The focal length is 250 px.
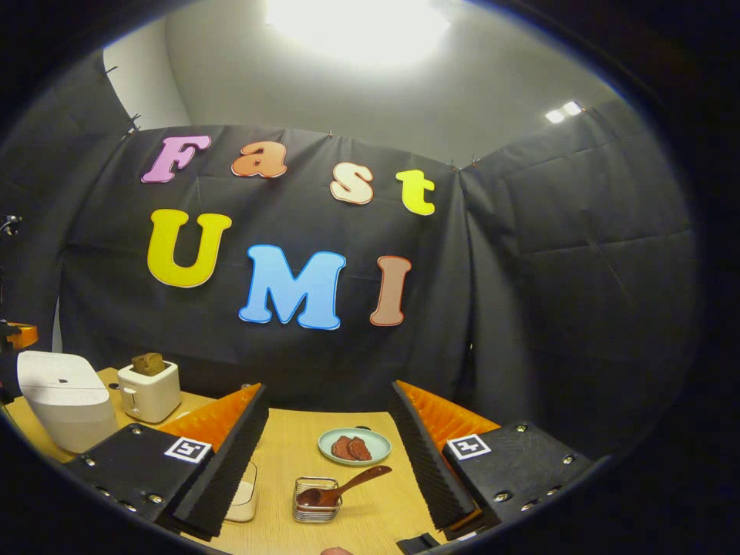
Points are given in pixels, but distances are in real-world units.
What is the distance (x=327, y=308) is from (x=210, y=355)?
0.459 metres

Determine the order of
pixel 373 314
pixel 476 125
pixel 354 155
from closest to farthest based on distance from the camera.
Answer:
1. pixel 373 314
2. pixel 354 155
3. pixel 476 125

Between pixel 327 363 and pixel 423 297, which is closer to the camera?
pixel 327 363

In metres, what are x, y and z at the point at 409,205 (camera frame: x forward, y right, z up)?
(1.073, 0.188, 0.367)

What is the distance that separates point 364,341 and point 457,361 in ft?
1.266

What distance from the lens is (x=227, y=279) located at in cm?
74.0

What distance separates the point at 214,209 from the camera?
75.3 centimetres

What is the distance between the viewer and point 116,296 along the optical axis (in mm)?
552

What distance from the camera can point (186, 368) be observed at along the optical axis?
2.069 ft

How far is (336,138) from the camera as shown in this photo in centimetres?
103.2

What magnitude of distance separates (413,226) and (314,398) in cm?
88.3

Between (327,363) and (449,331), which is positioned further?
(449,331)

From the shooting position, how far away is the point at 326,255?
879 mm

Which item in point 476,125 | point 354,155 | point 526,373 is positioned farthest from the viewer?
point 476,125

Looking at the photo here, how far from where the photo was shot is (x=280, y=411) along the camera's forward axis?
0.676m

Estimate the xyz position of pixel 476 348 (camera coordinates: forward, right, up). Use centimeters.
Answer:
(85.7, 42.0, -29.8)

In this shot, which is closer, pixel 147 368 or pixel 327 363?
pixel 147 368

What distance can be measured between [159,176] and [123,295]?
22.70 inches

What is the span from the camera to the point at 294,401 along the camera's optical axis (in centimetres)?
74.9

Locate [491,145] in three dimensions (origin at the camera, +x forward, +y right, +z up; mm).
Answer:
(1821, 1212, 1389)

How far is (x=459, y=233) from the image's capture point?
1.099 meters

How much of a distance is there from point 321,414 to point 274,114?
2669 mm

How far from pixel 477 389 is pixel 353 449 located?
523 mm
